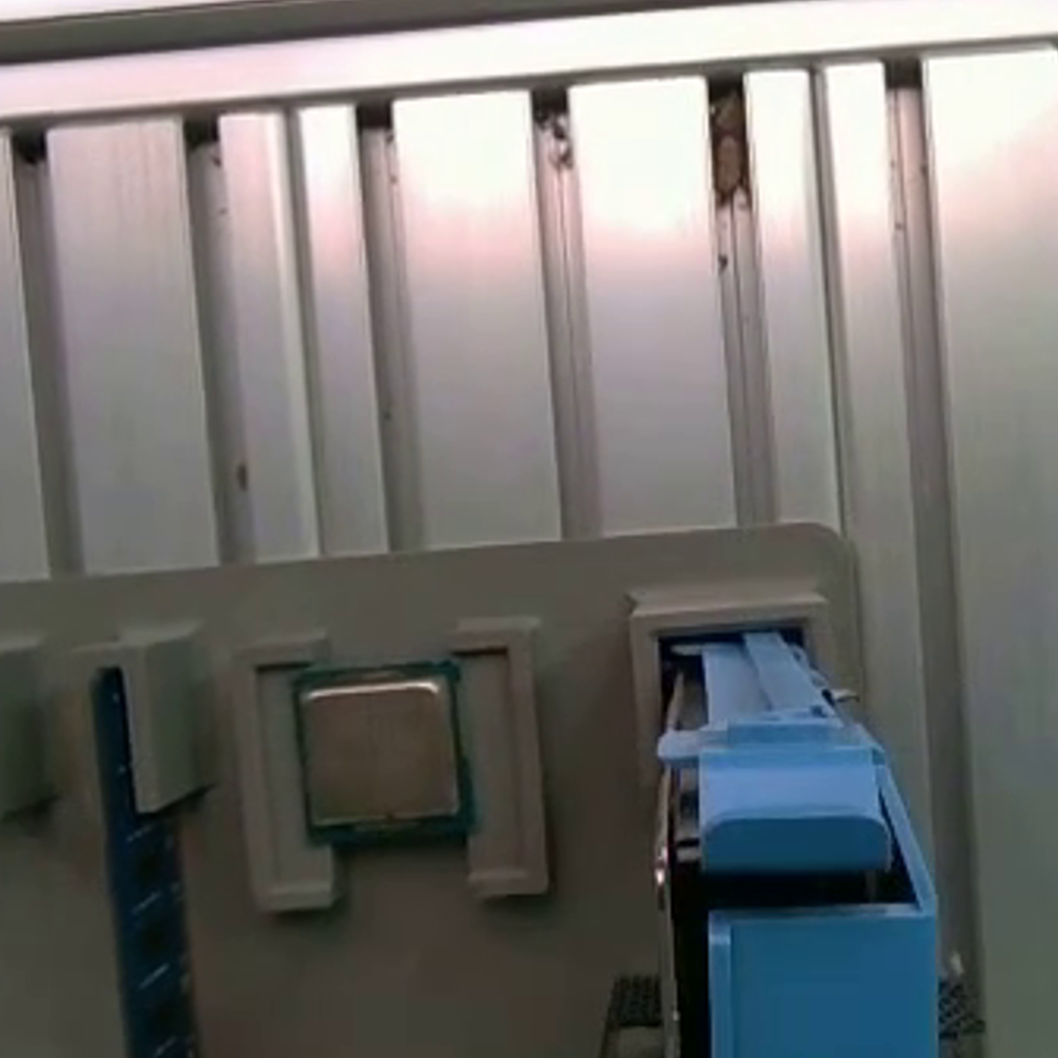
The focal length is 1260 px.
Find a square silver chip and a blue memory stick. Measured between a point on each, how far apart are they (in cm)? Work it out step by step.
Square silver chip: at (382, 747), depth ~ 26.7 cm
Blue memory stick: at (130, 933), depth ~ 25.8 cm
Offset in the image plane ~ 6.3 cm
Depth offset = 26.7 - 25.8 = 0.9 cm
Distance = sqrt(offset in the image plane**2 + depth offset**2) = sqrt(6.3**2 + 0.9**2) = 6.4 cm
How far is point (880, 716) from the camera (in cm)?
28.7
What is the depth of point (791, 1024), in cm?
11.3
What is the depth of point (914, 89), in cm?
28.6
